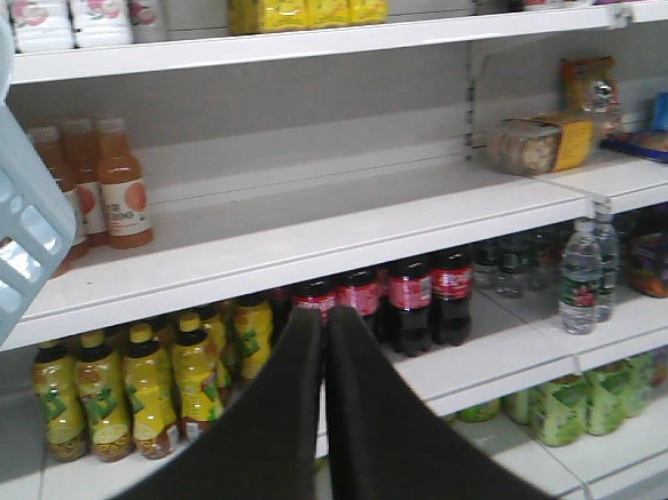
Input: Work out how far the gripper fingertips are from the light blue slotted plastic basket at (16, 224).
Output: Estimated at 18 cm.
